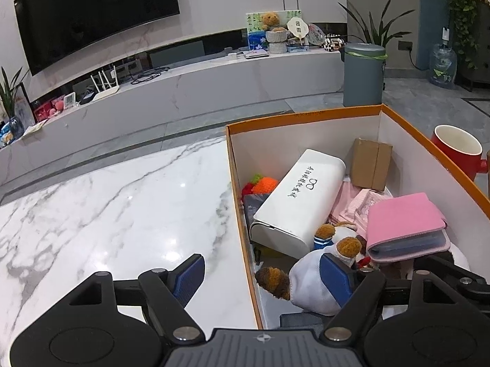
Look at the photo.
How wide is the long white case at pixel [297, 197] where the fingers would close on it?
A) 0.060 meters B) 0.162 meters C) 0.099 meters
A
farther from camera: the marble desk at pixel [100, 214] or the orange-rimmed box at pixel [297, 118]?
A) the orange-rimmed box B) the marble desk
B
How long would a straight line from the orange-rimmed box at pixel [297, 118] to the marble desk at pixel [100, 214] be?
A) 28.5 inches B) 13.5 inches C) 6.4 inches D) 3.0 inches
B
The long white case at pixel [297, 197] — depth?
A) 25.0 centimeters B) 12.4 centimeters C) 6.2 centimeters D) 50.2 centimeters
A
